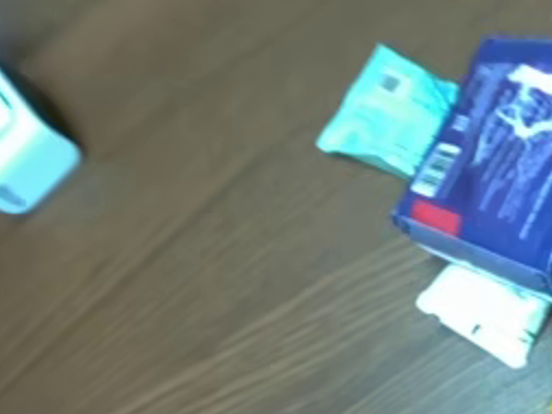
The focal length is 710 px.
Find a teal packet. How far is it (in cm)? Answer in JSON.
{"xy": [387, 123], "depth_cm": 49.7}
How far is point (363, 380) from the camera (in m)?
0.479
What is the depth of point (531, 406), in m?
0.431
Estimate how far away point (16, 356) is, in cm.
60.8
